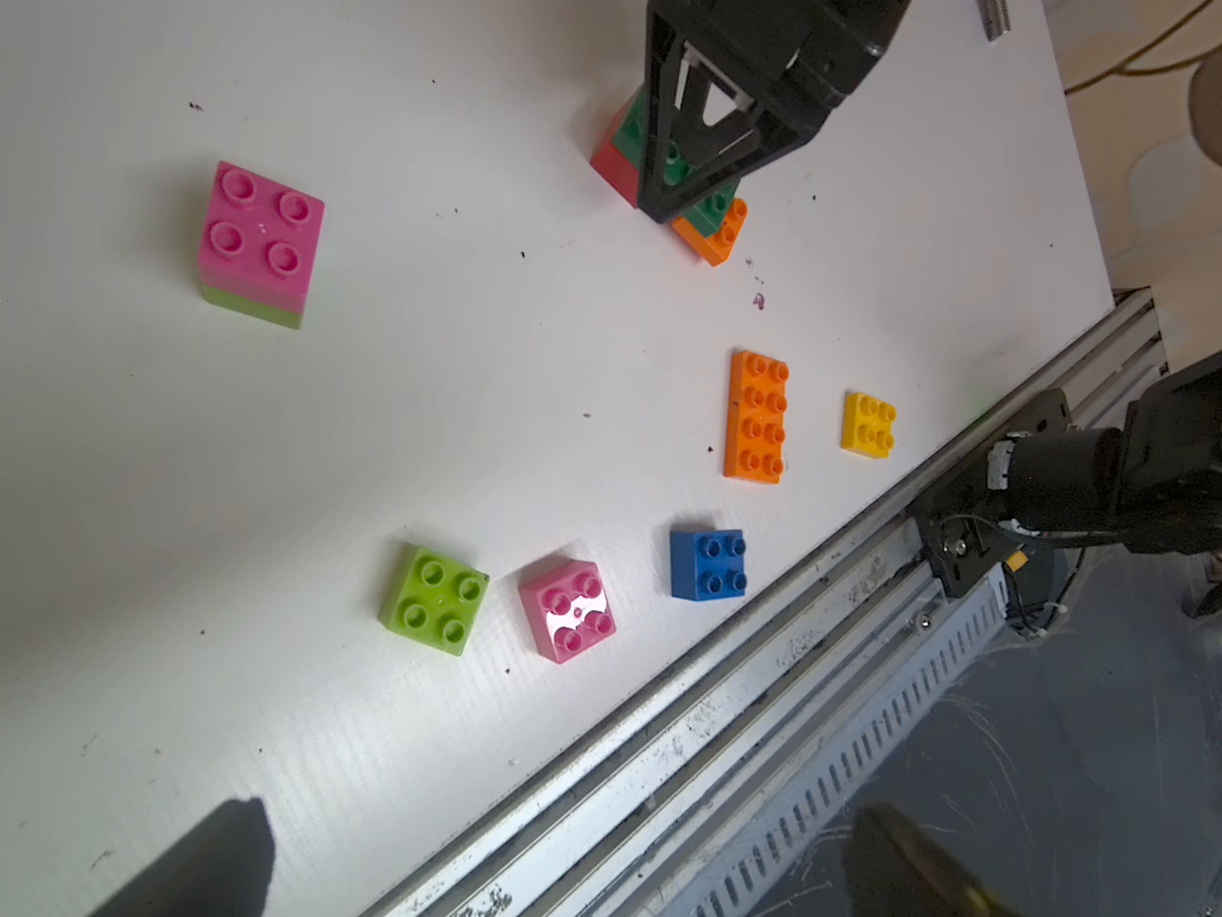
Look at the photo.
Operator: Across, is the lime square brick at pixel (439, 588) bigger than 0.05 m?
Robot: no
Operator: Hey, which is nearer the camera, the lime square brick at pixel (439, 588) or the pink square brick at pixel (262, 217)?
Robot: the pink square brick
